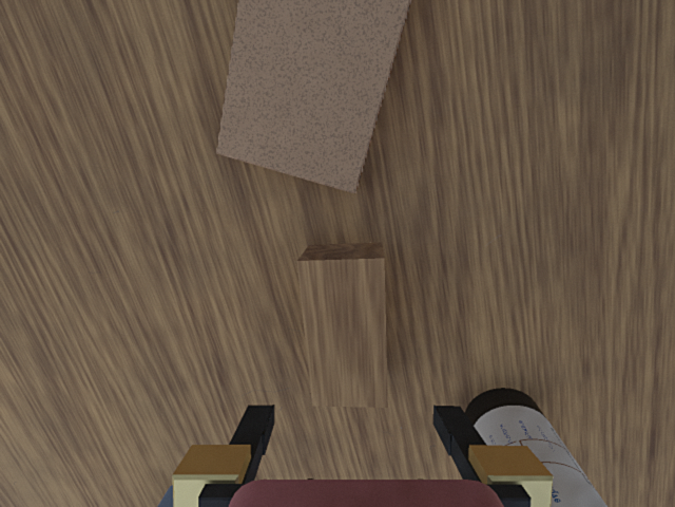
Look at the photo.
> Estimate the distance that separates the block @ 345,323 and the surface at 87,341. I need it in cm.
19 centimetres.
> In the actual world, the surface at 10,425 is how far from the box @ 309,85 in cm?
35 centimetres.
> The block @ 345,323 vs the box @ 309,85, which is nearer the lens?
The box.
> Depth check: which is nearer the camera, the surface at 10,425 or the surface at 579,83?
The surface at 579,83.
